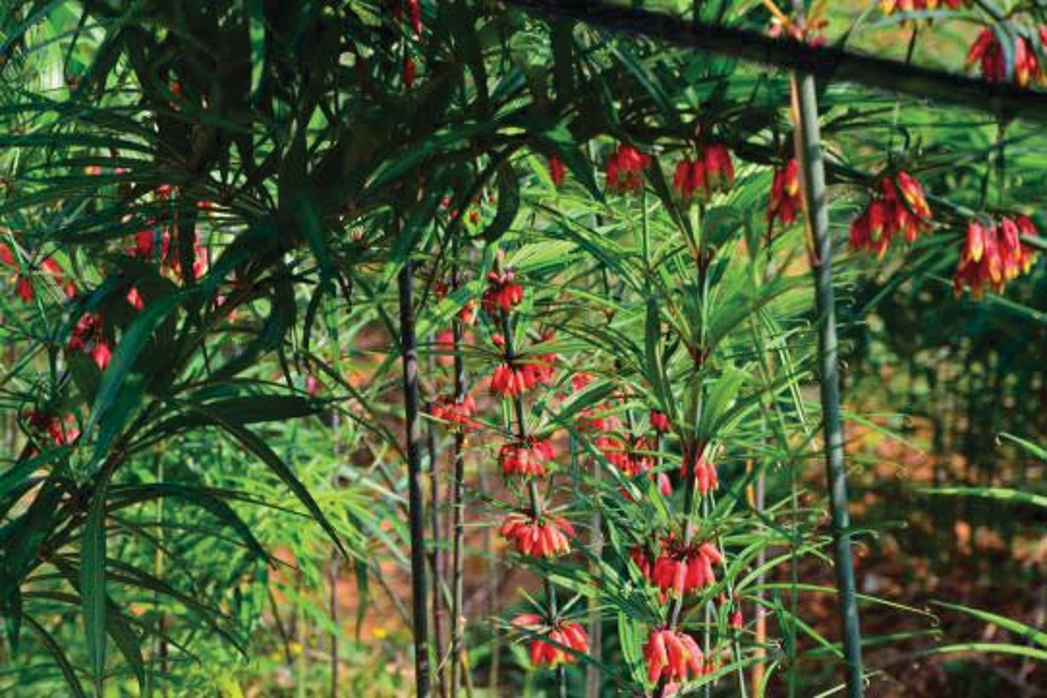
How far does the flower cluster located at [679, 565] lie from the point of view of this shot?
Relative to the camera, the flower cluster located at [679, 565] sits at a depth of 152 cm.
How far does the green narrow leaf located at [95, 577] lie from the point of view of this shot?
Relative to the camera, the green narrow leaf located at [95, 577] sits at a depth of 147 cm.
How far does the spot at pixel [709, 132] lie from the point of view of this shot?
Relative to the camera, the spot at pixel [709, 132] sits at a depth of 136 cm.
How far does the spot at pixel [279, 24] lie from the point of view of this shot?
Relative to the camera, the spot at pixel [279, 24] sits at a depth of 153 cm.
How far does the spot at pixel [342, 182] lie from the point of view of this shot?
Relative to the camera, the spot at pixel [342, 182] sits at a depth of 146 cm.
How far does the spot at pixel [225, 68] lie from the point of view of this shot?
Relative to the camera, the spot at pixel [225, 68] sits at a depth of 149 cm.
